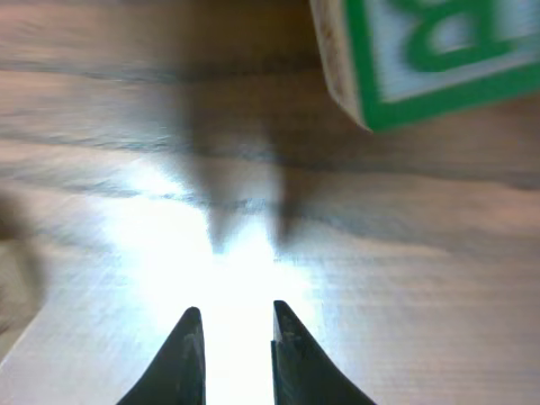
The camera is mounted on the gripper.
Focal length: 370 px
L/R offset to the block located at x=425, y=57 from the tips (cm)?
Right: 2.8 centimeters
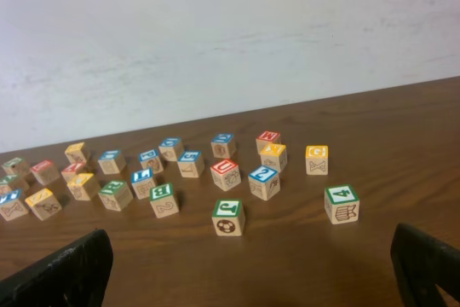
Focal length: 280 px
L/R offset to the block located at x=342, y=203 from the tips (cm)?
Right: 10.3 centimeters
